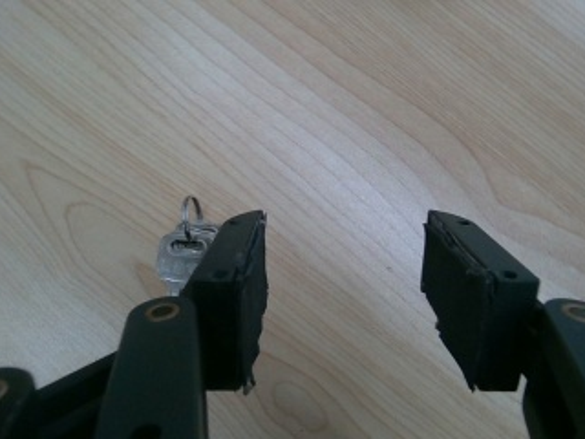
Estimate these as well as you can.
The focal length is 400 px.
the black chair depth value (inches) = Not in the image
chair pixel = Not found
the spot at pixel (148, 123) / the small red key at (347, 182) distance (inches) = Small red key not found
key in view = Yes
